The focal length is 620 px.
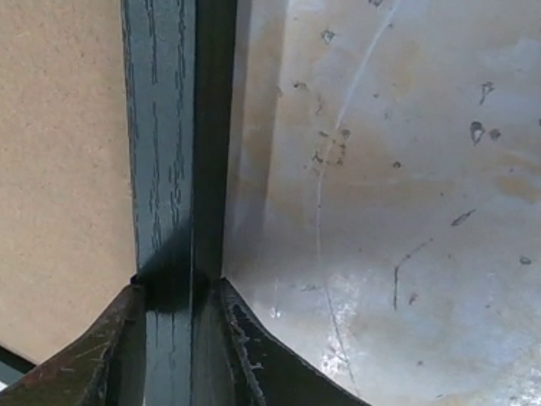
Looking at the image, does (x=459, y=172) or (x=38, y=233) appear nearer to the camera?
(x=459, y=172)

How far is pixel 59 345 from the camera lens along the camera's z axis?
20.3 cm

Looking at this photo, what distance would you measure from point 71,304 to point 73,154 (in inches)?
2.31

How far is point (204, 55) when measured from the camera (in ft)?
0.358

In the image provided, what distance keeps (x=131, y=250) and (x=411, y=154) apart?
0.256ft

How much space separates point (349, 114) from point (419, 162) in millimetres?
15

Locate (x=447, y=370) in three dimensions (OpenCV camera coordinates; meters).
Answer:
(0.038, 0.036, 0.139)

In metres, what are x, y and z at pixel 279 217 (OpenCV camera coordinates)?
(0.001, 0.003, 0.134)

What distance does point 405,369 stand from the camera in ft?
0.473

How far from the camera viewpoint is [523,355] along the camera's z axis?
0.422ft

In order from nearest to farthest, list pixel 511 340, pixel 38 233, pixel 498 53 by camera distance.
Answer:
pixel 498 53, pixel 511 340, pixel 38 233

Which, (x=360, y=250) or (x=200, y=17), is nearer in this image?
(x=200, y=17)

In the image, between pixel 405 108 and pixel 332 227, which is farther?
pixel 332 227

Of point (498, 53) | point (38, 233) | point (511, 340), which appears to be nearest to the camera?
point (498, 53)

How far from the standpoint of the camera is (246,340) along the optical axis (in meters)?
0.105

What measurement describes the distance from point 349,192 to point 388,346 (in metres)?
0.040

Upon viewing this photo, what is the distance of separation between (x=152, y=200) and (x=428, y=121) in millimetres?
57

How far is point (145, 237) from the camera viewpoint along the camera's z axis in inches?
5.40

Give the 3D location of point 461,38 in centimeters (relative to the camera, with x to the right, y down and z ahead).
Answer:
(2.9, -2.5, 9.9)

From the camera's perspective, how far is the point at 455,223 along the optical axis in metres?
0.118

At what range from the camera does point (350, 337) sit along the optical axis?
0.146m

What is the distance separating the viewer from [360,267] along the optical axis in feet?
0.436

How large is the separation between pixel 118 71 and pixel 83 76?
1.0cm
